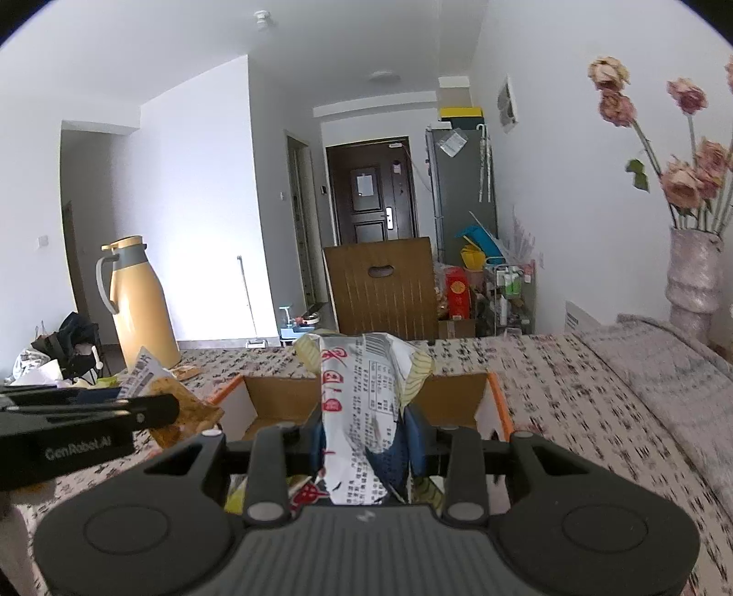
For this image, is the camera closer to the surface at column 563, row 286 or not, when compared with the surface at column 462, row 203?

Yes

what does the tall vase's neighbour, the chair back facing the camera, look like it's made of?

The chair back looks like it's made of wood.

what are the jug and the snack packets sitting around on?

a table with a patterned tablecloth

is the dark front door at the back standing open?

No, the door is closed.

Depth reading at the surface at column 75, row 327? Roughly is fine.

Around 6ft

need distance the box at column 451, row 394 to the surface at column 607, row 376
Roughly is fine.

Around 1ft

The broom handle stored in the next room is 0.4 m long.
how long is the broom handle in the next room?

The broom handle is 0.4 m long.

